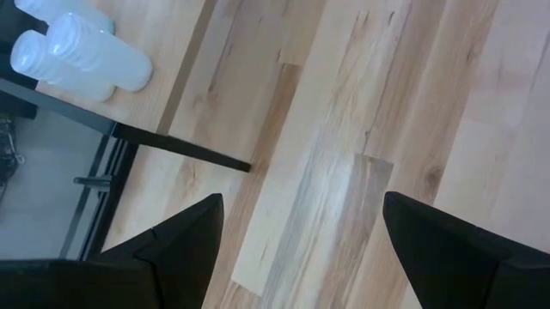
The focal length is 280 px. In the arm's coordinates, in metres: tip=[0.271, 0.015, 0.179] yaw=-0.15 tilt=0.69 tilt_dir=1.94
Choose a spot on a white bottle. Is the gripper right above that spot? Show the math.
White bottle: pixel (84, 46)
Where the gripper would land: (360, 217)
Error right in the picture ~ -0.145 m
Error up in the picture ~ 0.107 m
Picture right, in the arm's axes = (cos(yaw), sin(yaw)) = (cos(-0.15), sin(-0.15)) = (0.989, -0.149)
Picture up, in the arm's axes = (-sin(yaw), cos(yaw)) = (0.149, 0.989)
Move = error right * picture right + error up * picture up = -0.145 * (0.989, -0.149) + 0.107 * (0.149, 0.989) = (-0.127, 0.127) m
New position = tip + move = (0.271, 0.015) + (-0.127, 0.127) = (0.144, 0.142) m
Distance to move = sqrt((-0.127)**2 + 0.127**2) = 0.180 m
Lined up (within 0.02 m)? 0.180 >= 0.02, so no
